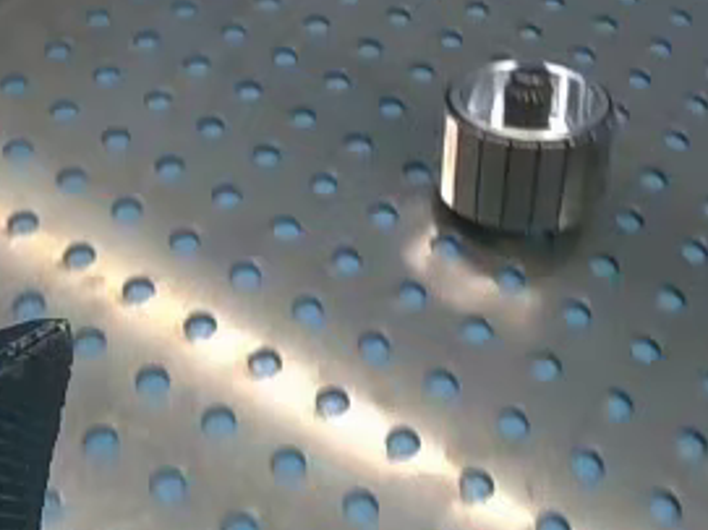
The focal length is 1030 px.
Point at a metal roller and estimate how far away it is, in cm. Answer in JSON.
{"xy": [529, 124], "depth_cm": 23.0}
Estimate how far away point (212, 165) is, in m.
0.25
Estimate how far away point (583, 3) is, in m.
0.30
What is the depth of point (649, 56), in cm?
29.1
